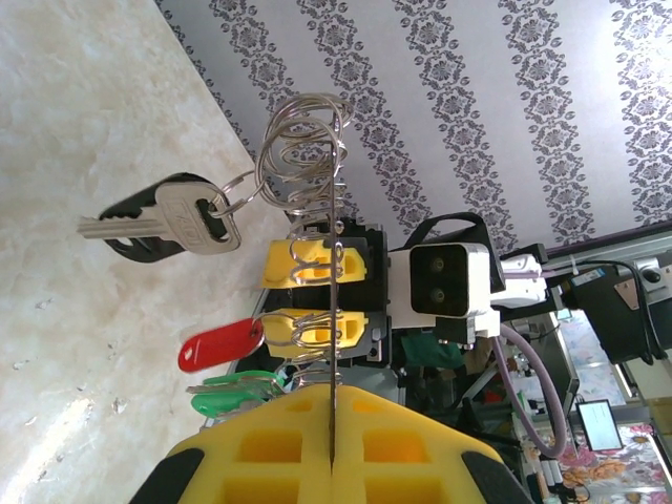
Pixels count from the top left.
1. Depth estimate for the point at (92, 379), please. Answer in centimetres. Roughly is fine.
The camera is 37 cm from the point at (92, 379).
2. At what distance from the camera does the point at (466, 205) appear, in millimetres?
Its depth is about 792 mm.
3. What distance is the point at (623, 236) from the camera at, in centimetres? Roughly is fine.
The point at (623, 236) sits about 76 cm away.
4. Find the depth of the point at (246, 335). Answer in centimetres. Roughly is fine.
The camera is 23 cm from the point at (246, 335).
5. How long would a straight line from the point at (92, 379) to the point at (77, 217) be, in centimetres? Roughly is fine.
That's roughly 15 cm.
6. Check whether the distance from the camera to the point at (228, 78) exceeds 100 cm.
No.
